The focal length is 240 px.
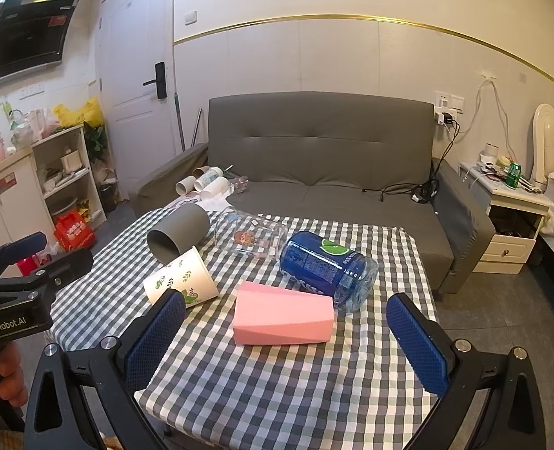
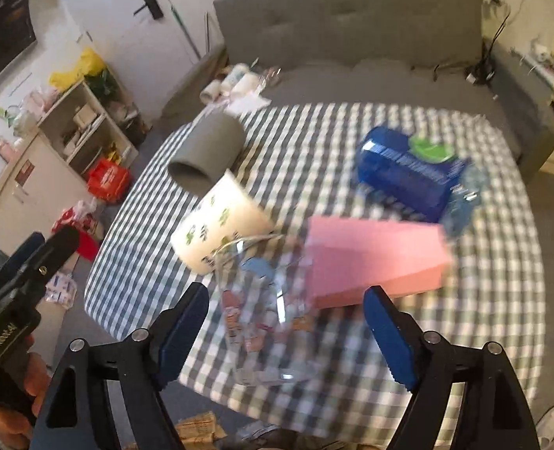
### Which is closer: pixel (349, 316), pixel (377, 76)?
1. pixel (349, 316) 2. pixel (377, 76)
1

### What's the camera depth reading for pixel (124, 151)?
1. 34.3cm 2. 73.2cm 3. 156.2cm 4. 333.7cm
3

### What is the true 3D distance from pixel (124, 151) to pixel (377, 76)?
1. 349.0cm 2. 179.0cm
2

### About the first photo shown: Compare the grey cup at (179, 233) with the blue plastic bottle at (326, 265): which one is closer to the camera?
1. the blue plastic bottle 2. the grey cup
1

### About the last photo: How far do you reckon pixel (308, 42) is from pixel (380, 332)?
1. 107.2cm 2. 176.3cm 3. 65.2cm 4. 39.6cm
1

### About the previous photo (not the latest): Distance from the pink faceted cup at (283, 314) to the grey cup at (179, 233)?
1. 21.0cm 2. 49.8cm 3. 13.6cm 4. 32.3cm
1

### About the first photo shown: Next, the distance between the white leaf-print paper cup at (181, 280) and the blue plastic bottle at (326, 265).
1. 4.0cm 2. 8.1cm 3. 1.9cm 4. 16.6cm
4

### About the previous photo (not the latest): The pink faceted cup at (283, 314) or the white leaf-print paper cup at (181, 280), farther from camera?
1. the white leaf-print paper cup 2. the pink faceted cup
1

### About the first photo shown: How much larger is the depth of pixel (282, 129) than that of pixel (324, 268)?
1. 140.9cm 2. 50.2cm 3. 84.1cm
3

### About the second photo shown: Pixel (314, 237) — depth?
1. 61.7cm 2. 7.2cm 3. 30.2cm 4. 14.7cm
4

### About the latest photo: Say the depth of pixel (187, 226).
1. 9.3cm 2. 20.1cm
2

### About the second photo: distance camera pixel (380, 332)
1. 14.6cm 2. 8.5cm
2

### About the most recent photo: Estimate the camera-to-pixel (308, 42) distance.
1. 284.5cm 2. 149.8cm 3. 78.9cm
3

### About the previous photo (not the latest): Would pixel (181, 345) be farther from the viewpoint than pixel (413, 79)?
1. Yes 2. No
2

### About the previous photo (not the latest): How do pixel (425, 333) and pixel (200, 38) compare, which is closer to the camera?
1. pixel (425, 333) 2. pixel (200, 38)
1

